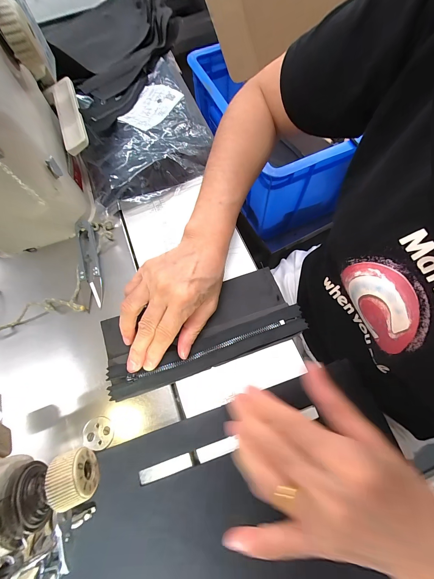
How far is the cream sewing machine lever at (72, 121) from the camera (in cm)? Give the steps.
Edge pixels: (58, 81), (79, 153)
True size ≈ 8.1 cm
Size in pixels = √((79 − 58)² + (153 − 81)²) = 75 px
Focal length ≈ 250 px
Depth = focal length × true size ÷ size in pixels = 250 × 8.1 ÷ 75 = 27.0 cm
